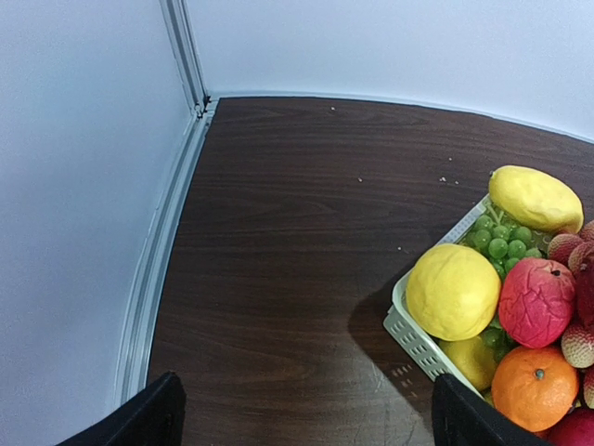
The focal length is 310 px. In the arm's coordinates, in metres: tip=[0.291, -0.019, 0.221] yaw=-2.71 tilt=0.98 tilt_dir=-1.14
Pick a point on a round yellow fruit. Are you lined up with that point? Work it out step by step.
Round yellow fruit: pixel (455, 285)
Spot straight below the gripper: (307, 402)
Offset right in the image ≈ 0.103 m
Offset up in the image ≈ 0.071 m
Image right, in the arm's axes = (cos(yaw), sin(yaw)) = (cos(-2.71), sin(-2.71)) = (-0.908, -0.418)
Image up, in the arm's axes = (-sin(yaw), cos(yaw)) = (0.418, -0.908)
Move = offset right × image right + offset up × image up = 0.103 × (-0.908, -0.418) + 0.071 × (0.418, -0.908) = (-0.064, -0.108) m
Goal = tip + move = (0.291, -0.019) + (-0.064, -0.108) = (0.227, -0.127) m
Distance to move = √((-0.064)² + (-0.108)²) = 0.126 m
Lined up (within 0.02 m)? 0.126 ≥ 0.02, so no
